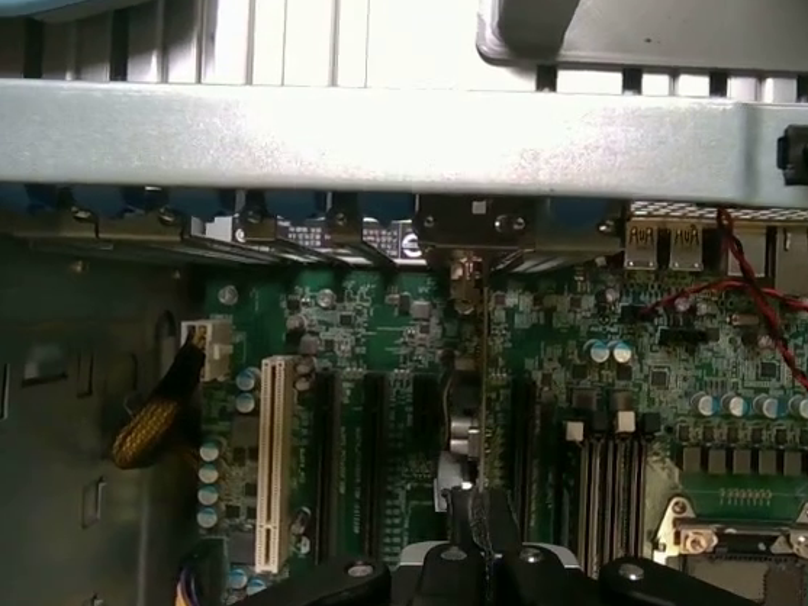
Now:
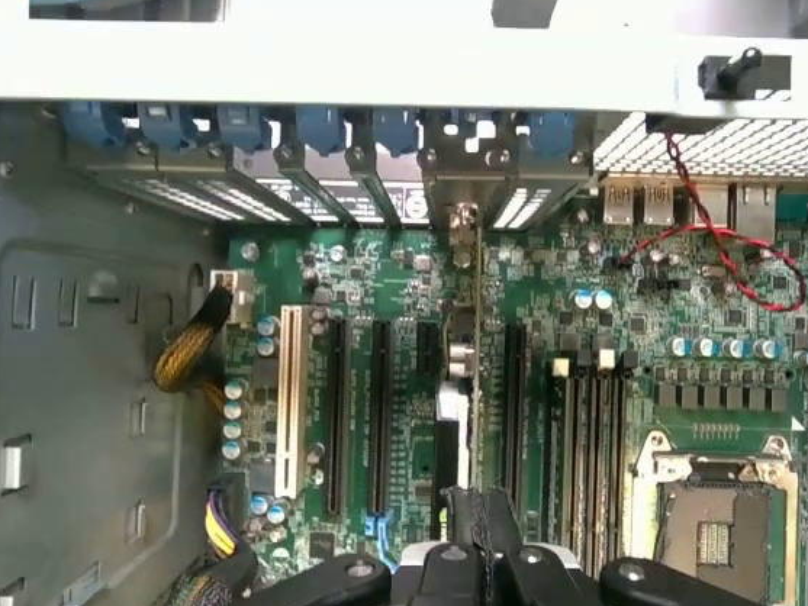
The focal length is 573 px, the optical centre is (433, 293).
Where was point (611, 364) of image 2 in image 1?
[631, 428]
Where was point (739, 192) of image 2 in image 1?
[779, 236]
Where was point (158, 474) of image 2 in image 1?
[120, 558]
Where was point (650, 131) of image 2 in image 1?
[702, 206]
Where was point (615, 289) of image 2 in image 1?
[635, 339]
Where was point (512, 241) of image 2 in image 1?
[520, 285]
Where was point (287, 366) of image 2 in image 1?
[269, 426]
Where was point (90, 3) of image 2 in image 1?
[49, 16]
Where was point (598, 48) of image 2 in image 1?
[648, 117]
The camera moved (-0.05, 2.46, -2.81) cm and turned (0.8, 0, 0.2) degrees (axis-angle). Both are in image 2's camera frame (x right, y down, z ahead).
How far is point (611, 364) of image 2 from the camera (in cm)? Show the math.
In image 1: (631, 428)
Lens distortion: small
With the camera's turn undone = (631, 428) rotated by (-0.8, 0, -0.2) degrees = (632, 436)
Shift in y = 436 - 364 = 72 px
Pixels from centre = 436 - 293 = 143 px
Depth = (focal length * move down - pixels from centre * move ahead) / shift = (573 * 2.46 - 143 * (-2.81)) / 72 = (1409.58 - (-401.83)) / 72 = 1811.41 / 72 = 25.2 cm
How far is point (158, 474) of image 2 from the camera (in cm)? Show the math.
In image 1: (120, 558)
Lens distortion: small
With the camera's turn undone = (120, 558) rotated by (-0.8, 0, -0.2) degrees = (119, 569)
Shift in y = 569 - 474 = 95 px
Pixels from centre = 569 - 293 = 276 px
Depth = (focal length * move down - pixels from centre * move ahead) / shift = (573 * 2.46 - 276 * (-2.81)) / 95 = (1409.58 - (-775.56)) / 95 = 2185.14 / 95 = 23.0 cm
